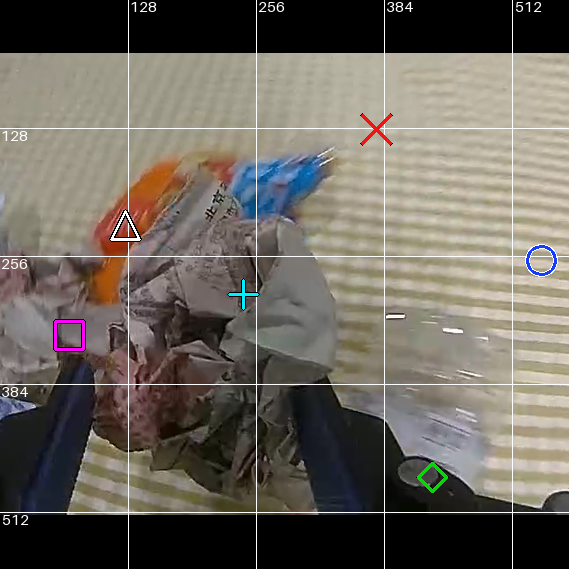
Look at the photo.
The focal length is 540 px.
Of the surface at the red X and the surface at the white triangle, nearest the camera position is the surface at the white triangle.
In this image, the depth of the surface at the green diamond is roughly 83 mm.
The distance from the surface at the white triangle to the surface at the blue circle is 206 mm.
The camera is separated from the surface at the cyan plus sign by 115 mm.
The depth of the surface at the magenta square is 210 mm.
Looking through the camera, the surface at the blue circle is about 250 mm away.
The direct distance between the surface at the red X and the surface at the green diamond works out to 252 mm.
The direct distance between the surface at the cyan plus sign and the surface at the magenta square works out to 125 mm.
